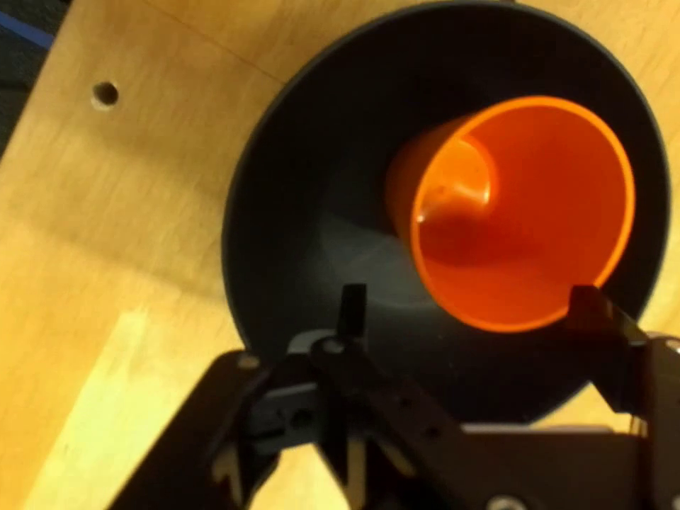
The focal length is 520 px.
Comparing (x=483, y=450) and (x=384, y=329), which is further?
(x=384, y=329)

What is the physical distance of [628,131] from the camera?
0.611 feet

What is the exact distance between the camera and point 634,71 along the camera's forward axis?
24.7 cm

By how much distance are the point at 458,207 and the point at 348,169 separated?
0.057 m

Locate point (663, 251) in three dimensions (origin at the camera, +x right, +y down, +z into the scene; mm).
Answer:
(128, -1, 198)

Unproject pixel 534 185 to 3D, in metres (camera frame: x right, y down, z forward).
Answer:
(0.083, -0.030, 0.217)

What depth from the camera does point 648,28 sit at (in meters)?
0.242

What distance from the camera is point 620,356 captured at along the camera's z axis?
12.8 centimetres

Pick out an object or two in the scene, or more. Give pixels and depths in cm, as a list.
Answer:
- cup [530, 213]: 22.2 cm
- bowl [289, 199]: 22.6 cm

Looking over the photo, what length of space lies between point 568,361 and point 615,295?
0.127 ft

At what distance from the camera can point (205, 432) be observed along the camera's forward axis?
9.3 centimetres

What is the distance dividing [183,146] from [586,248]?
0.175 m

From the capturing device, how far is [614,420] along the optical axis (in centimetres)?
31.2

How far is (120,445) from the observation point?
27.8 cm

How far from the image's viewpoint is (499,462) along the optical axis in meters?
0.075

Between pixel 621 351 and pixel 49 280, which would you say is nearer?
pixel 621 351

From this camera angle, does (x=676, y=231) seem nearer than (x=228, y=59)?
No

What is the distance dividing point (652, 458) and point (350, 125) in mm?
178
